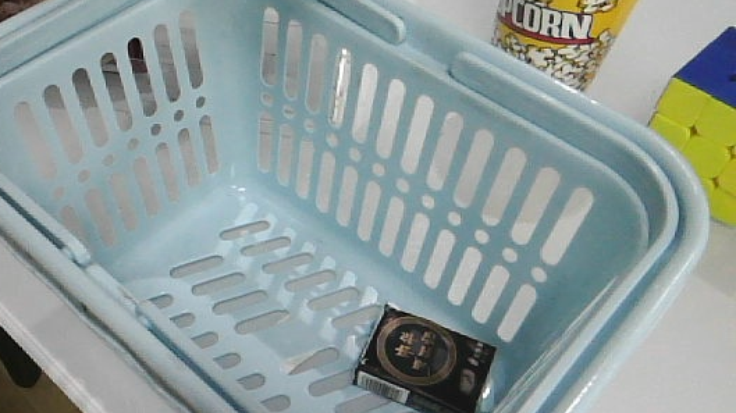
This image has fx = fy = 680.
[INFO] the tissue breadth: 2.9 inches
